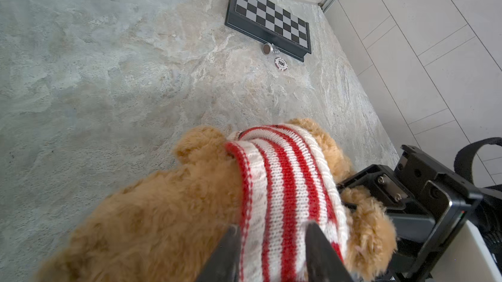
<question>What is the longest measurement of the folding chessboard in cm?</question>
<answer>About 24.9 cm.</answer>
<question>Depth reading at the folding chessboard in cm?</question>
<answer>Approximately 52.2 cm.</answer>
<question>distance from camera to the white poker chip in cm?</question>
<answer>Approximately 55.4 cm.</answer>
